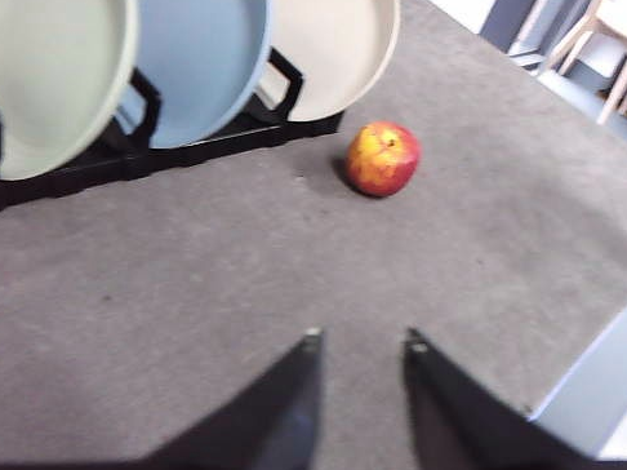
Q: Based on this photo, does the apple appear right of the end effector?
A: yes
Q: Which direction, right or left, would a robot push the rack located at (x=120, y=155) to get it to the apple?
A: right
